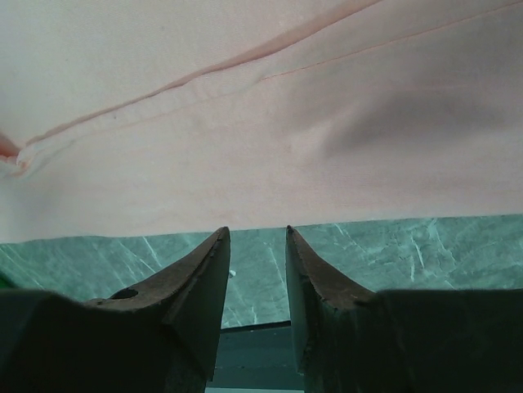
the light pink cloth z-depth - 207 millimeters
